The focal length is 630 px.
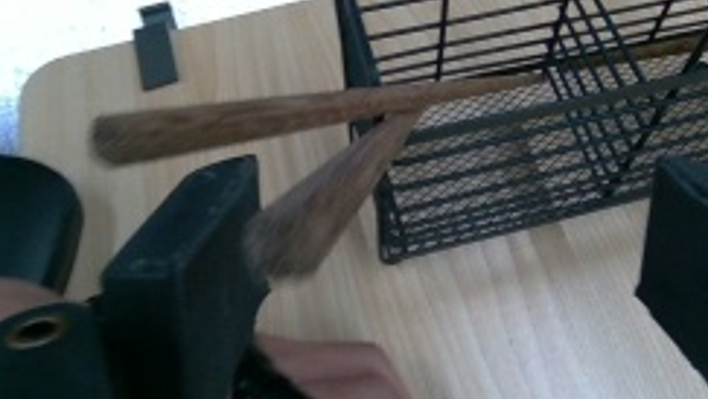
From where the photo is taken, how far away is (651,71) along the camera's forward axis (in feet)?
1.066

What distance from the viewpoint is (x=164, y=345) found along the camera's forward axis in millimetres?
73

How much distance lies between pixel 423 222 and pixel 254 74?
0.133 metres

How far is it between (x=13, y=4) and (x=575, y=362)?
52.51 inches

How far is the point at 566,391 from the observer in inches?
10.53

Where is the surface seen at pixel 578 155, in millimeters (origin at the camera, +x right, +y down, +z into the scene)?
(113, -22, 310)

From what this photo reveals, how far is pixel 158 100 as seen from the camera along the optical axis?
0.351m

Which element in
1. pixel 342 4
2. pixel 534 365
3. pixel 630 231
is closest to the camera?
pixel 342 4

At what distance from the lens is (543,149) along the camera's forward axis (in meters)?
0.312

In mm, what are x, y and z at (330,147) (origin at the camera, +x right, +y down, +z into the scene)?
(-11, -28, 330)

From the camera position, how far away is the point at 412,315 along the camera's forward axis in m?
0.288

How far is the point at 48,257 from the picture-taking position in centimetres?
29.7

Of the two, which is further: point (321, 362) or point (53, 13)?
point (53, 13)

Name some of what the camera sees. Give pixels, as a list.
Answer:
- basket (659, 33)

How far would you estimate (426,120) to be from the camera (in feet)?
1.057

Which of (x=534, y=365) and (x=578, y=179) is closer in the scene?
(x=534, y=365)

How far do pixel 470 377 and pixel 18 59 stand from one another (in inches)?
47.12

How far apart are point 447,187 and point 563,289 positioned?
73 millimetres
